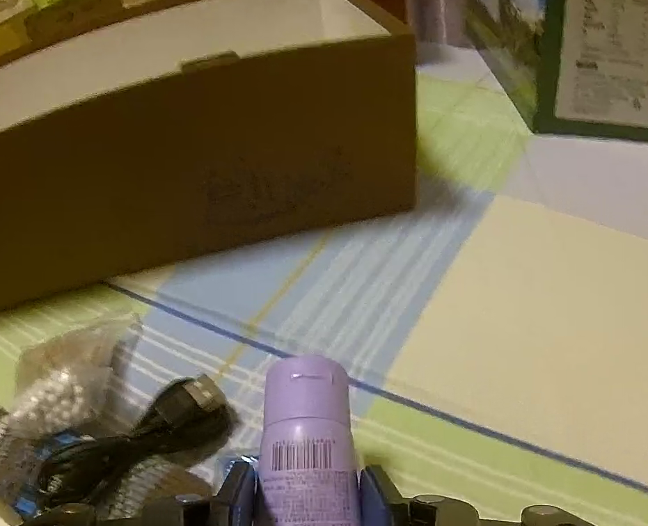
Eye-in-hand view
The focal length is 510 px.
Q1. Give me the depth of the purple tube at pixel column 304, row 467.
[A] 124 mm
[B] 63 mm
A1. A

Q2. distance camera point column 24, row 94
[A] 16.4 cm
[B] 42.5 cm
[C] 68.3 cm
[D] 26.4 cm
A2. B

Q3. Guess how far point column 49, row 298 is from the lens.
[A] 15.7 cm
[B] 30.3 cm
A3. B

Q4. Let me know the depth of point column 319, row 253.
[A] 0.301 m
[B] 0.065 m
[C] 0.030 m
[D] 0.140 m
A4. A

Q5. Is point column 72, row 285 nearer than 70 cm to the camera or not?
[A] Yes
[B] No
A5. A

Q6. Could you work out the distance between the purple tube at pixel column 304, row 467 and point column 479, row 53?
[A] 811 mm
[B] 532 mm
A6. B

